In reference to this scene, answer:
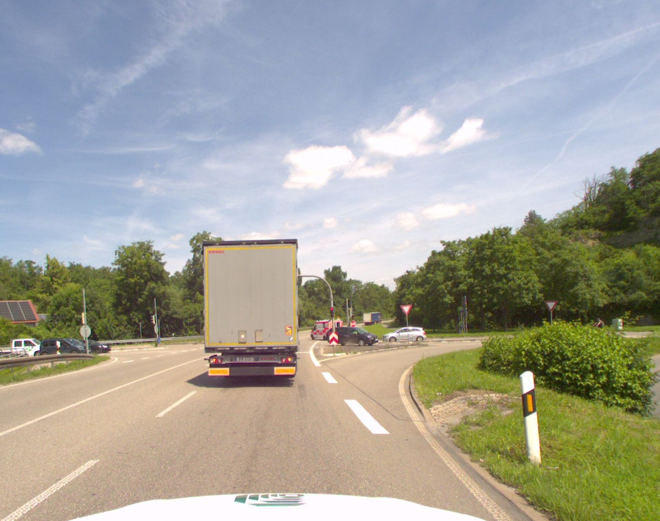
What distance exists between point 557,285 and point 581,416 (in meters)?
55.9

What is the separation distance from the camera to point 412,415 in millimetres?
7604

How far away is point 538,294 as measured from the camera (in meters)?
54.2

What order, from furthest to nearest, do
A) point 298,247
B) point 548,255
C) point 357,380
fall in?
point 548,255, point 357,380, point 298,247

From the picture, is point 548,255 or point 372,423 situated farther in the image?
point 548,255

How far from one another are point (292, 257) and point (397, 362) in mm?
9736

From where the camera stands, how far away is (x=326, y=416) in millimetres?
7332

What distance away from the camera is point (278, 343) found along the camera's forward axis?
36.8 ft

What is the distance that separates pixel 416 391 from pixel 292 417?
11.8 ft

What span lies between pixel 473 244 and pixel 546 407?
59.2 meters

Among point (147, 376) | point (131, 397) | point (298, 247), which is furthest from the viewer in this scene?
point (147, 376)

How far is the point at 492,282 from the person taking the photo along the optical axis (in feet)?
182

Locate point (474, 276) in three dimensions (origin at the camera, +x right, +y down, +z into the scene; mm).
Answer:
(17816, 2420, 58117)

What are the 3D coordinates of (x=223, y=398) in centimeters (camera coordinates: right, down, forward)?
(-246, 309, 924)

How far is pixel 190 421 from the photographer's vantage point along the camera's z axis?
6.73 meters

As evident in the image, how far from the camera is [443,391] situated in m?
9.20

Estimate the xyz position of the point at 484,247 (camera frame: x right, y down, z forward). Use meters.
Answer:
(18.65, -1.15, 57.95)

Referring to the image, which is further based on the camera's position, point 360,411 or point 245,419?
point 360,411

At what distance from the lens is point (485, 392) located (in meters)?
9.12

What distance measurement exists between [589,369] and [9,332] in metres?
61.8

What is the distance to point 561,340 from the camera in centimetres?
1027

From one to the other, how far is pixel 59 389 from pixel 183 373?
4.95 meters

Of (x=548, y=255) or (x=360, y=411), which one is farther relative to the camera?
(x=548, y=255)
